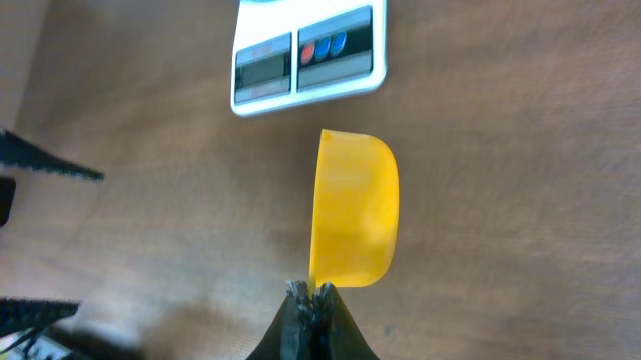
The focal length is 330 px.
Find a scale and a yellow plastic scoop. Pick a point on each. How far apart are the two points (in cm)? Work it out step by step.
Scale: at (307, 60), depth ≈ 26.9 cm
Yellow plastic scoop: at (355, 224), depth ≈ 10.2 cm
Offset in the image plane ≈ 11.4 cm
Depth offset = 26.9 − 10.2 = 16.7 cm
Straight-line distance = √(offset in the image plane² + depth offset²) = √(11.4² + 16.7²) = 20.2 cm
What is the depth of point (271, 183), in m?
0.285
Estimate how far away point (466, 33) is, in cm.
22.1
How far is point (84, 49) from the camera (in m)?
0.598
